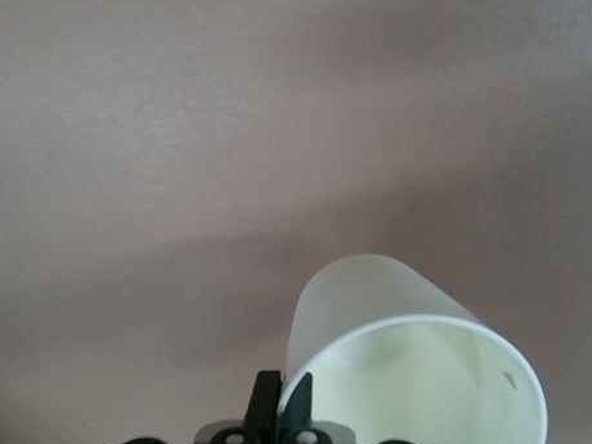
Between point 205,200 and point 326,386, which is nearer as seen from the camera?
point 326,386

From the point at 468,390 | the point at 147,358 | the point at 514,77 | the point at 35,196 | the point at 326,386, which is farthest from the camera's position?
the point at 147,358

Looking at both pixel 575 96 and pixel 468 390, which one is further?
pixel 575 96

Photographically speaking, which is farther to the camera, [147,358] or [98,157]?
[147,358]

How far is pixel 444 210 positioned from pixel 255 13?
13.8cm

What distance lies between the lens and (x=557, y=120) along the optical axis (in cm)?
25.1

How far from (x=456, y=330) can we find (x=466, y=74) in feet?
0.420

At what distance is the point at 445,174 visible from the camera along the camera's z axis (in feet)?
0.853

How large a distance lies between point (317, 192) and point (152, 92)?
9.7 centimetres

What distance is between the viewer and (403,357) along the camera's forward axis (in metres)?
0.216

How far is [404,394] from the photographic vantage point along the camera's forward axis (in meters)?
0.199

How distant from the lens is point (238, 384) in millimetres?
298

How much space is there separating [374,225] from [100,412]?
20.0 cm

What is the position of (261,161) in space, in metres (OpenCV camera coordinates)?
(-0.018, -0.031, 0.261)

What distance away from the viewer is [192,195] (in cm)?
26.7

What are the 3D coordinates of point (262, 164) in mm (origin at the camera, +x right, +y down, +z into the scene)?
(-17, -30, 262)

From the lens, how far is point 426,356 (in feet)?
0.676

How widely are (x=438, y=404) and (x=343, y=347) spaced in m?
0.054

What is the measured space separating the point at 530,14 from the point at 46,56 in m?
0.236

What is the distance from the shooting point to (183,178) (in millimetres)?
265

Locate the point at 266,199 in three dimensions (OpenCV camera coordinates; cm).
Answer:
(-1.5, -1.2, 26.7)

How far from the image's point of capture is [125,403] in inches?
11.96

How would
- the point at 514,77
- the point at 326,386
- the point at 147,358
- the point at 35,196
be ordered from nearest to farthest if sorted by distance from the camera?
1. the point at 326,386
2. the point at 514,77
3. the point at 35,196
4. the point at 147,358
